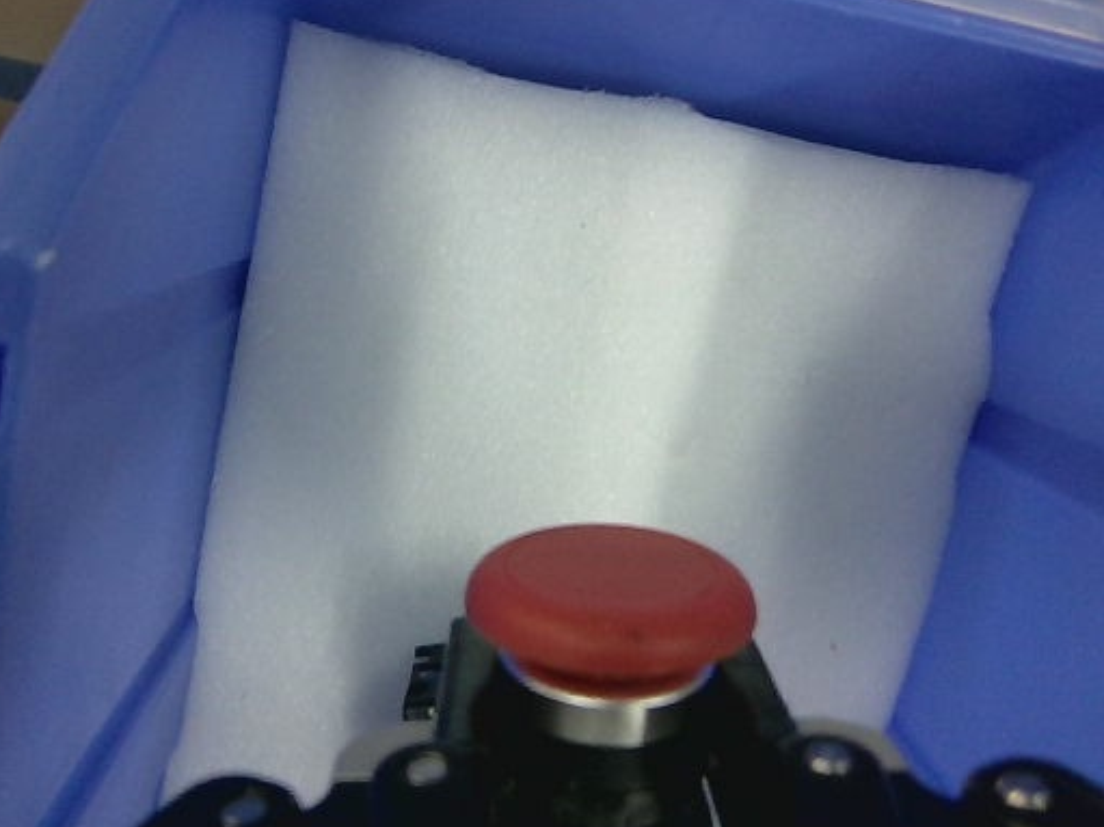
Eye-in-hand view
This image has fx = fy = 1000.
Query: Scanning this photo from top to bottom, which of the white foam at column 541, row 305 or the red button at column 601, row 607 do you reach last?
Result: The red button
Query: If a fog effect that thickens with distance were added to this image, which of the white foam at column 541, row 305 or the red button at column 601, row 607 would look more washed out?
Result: The white foam
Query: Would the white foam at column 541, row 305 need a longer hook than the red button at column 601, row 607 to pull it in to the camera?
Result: Yes
